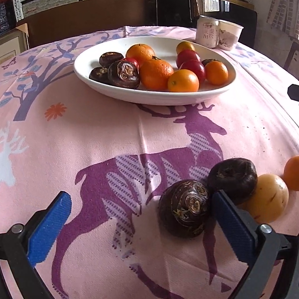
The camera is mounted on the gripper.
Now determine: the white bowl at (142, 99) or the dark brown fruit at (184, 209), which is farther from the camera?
The white bowl.
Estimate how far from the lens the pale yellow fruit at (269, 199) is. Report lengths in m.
0.103 metres.
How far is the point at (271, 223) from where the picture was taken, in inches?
4.5 inches.
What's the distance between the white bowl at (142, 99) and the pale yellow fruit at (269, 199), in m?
0.147 metres.
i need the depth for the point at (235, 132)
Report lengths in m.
0.184 metres.
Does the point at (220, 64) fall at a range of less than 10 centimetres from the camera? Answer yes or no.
No.
